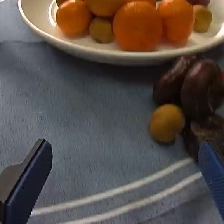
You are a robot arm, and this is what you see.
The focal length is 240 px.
estimated depth of the yellow-orange fruit at 167,124 = 6.1 inches.
the yellow-orange fruit at 167,124_width = 0.9 inches.
the dark wrinkled fruit at 209,134 observed depth = 5.9 inches.
